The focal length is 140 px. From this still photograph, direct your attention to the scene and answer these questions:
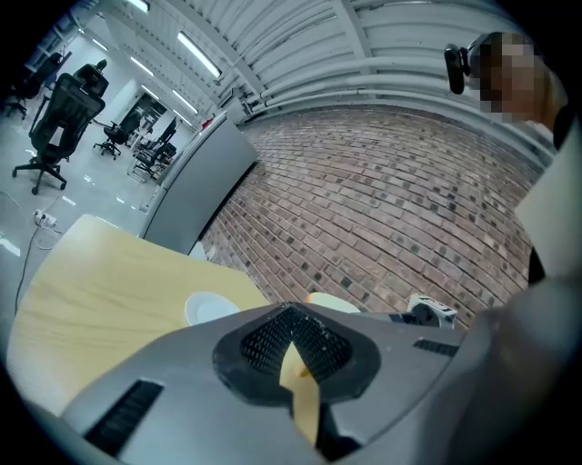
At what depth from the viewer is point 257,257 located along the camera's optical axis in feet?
2.891

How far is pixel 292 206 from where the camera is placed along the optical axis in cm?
90.5

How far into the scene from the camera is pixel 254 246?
0.934 m

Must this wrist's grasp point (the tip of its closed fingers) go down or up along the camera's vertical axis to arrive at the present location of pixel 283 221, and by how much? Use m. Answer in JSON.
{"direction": "up", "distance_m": 0.132}

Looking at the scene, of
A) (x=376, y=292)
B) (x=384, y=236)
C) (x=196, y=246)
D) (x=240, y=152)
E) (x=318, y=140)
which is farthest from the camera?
(x=196, y=246)

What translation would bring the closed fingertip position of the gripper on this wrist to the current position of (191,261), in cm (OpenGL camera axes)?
(-33.9, -4.0, -28.6)

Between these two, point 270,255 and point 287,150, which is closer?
point 270,255

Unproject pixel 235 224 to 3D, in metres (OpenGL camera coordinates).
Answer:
(-0.487, 0.073, -1.153)

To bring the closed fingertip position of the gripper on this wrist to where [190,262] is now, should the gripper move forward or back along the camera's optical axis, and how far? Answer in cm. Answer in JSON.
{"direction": "forward", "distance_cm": 27.8}

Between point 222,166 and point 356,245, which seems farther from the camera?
point 222,166

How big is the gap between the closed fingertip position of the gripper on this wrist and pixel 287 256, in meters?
0.670

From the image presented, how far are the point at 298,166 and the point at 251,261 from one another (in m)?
0.813

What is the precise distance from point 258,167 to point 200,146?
1.986 feet

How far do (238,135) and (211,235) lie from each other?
3.390 feet

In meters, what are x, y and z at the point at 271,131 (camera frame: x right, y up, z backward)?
(-0.276, 1.463, -1.692)

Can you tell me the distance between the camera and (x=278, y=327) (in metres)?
0.088

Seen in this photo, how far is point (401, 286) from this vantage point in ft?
1.483

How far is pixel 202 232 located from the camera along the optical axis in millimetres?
1416

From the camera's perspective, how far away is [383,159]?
2.300ft

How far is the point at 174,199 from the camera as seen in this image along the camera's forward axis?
3.284ft

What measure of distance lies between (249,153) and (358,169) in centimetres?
107.4

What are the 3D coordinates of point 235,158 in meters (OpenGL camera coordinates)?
(-0.539, 0.738, -1.204)

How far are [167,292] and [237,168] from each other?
133.7 centimetres

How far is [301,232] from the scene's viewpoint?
790 millimetres

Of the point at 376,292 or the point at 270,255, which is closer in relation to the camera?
the point at 376,292

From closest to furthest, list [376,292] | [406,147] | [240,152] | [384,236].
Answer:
[376,292], [384,236], [406,147], [240,152]

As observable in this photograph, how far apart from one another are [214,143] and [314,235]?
1.180m
